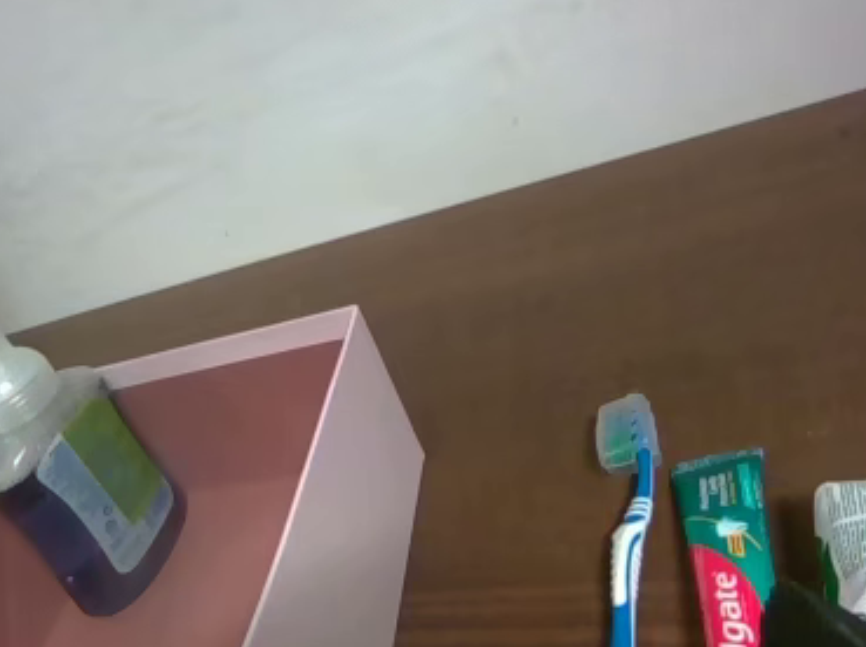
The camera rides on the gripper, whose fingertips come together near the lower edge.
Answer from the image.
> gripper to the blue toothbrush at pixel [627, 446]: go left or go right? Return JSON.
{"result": "right"}
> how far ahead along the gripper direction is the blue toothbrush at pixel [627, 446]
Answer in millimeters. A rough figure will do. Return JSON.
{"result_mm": 205}
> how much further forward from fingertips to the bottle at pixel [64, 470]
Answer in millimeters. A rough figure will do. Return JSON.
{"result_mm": 220}
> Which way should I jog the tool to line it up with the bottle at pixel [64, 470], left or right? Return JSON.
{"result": "left"}
